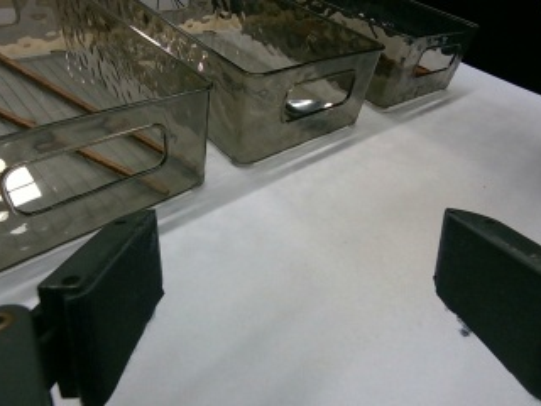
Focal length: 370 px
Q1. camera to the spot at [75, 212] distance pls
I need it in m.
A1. 0.198 m

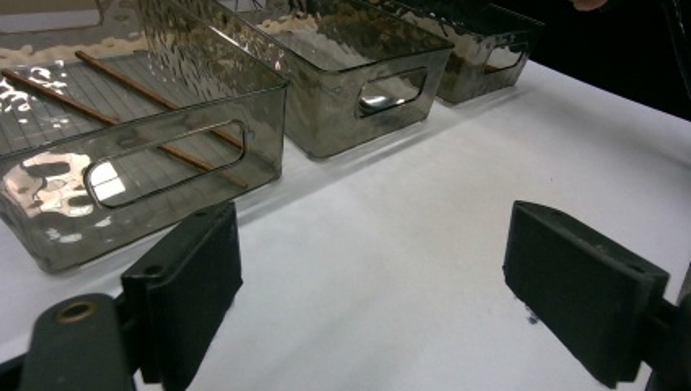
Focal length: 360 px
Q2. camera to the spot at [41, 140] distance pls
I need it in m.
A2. 0.254 m

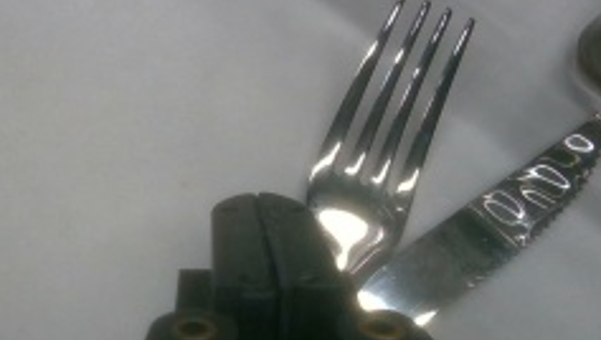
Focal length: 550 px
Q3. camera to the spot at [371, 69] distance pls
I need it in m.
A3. 0.146 m

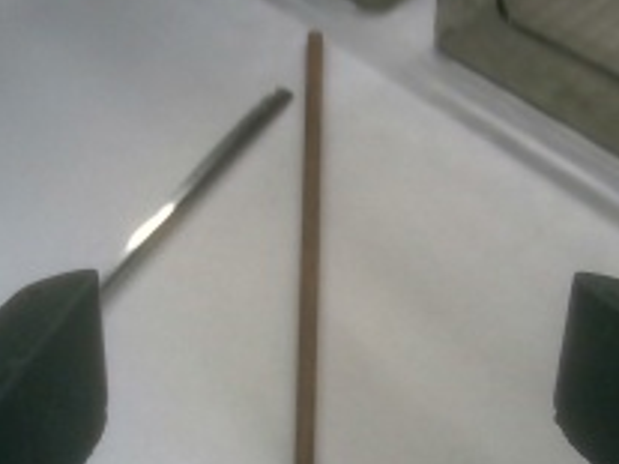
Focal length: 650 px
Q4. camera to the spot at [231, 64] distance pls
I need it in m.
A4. 0.292 m

